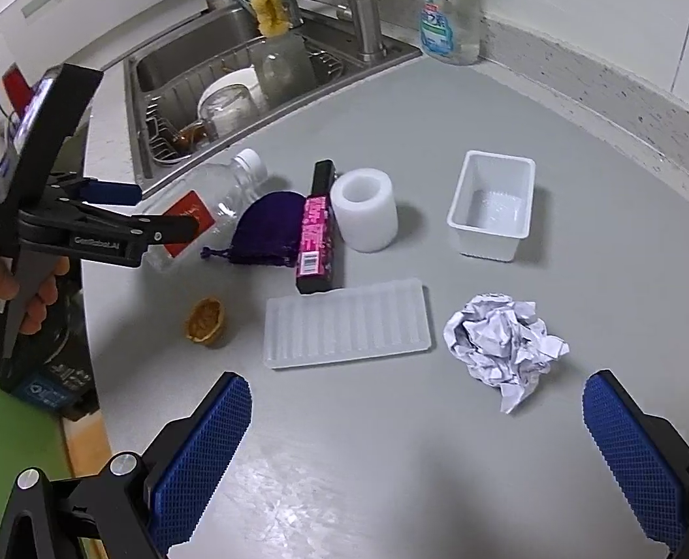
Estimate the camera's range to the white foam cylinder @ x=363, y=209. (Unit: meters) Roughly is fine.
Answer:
0.26 m
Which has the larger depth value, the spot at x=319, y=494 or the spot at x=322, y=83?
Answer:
the spot at x=322, y=83
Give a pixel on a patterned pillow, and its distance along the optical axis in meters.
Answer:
not in this picture
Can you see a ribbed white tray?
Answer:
yes
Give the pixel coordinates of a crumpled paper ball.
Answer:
x=499, y=339
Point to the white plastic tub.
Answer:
x=492, y=205
